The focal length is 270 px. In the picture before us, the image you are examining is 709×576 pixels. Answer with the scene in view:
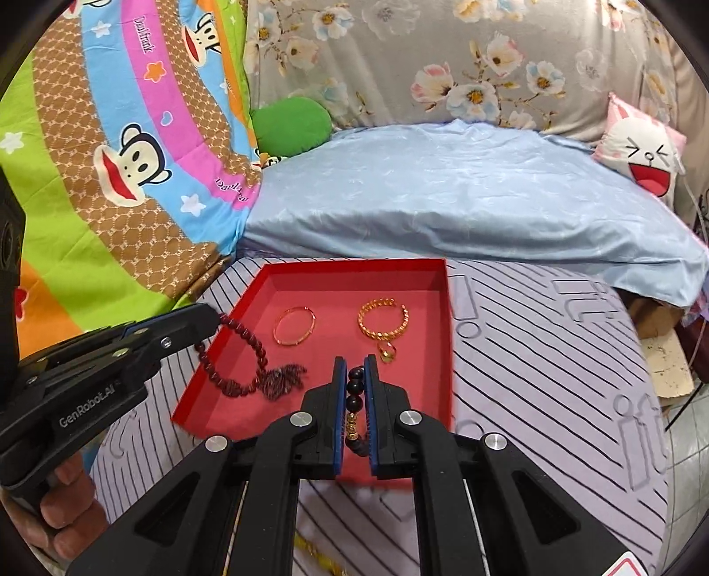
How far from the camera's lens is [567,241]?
36.1 centimetres

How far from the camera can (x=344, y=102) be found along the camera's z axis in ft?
3.106

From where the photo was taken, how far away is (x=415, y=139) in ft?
2.692

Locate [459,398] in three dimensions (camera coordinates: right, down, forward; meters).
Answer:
(0.093, 0.090, 0.225)

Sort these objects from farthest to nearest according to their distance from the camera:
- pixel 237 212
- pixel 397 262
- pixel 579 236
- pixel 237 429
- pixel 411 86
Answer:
pixel 411 86 → pixel 237 212 → pixel 579 236 → pixel 397 262 → pixel 237 429

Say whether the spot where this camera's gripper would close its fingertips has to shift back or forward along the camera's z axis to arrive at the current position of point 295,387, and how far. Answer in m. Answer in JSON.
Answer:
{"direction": "forward", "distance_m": 0.133}

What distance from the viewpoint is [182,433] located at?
235mm

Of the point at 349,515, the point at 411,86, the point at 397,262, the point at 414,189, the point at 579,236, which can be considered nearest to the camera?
the point at 349,515

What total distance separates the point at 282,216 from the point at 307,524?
49.5 centimetres

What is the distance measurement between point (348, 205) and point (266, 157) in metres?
0.610

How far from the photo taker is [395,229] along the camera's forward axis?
0.456m

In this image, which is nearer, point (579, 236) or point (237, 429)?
point (237, 429)

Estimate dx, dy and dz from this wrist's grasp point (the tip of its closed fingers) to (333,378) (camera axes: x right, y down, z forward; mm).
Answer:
(-10, -6, -27)

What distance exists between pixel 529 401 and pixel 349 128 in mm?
1205

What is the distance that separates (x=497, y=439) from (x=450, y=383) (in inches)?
5.07

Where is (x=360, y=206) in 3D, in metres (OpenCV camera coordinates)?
(0.009, -0.163, 0.472)

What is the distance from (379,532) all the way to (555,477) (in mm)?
149

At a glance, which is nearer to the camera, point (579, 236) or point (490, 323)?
point (490, 323)

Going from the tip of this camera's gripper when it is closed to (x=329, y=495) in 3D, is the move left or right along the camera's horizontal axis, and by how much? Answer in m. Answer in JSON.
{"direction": "left", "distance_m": 0.023}

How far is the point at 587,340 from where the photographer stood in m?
0.227

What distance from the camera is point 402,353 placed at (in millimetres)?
275

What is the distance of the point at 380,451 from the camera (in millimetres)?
68

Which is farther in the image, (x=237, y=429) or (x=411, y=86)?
(x=411, y=86)

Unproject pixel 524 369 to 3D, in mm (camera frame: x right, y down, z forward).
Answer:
(166, 70, 228)

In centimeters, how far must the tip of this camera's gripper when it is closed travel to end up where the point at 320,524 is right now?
14.9

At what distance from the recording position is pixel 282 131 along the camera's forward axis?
0.885 metres

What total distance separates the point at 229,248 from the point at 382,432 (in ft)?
1.746
